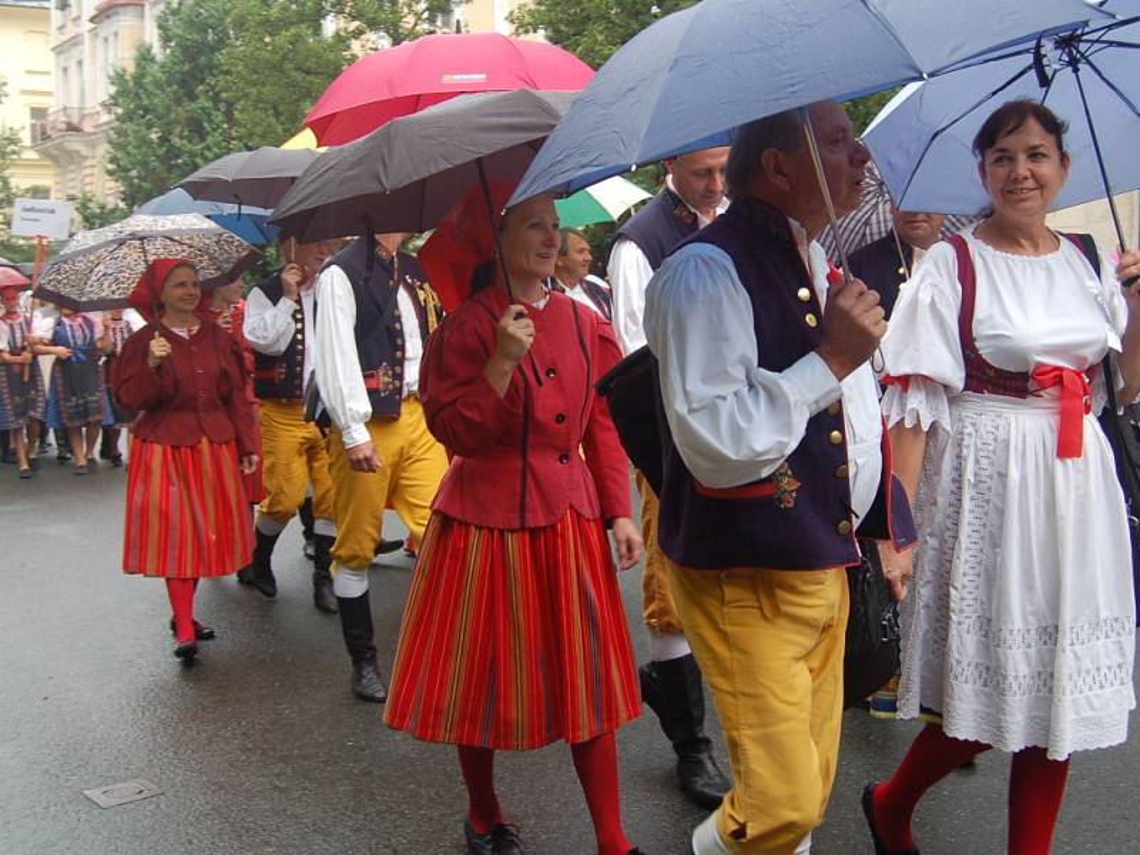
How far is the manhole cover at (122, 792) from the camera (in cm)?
437.1
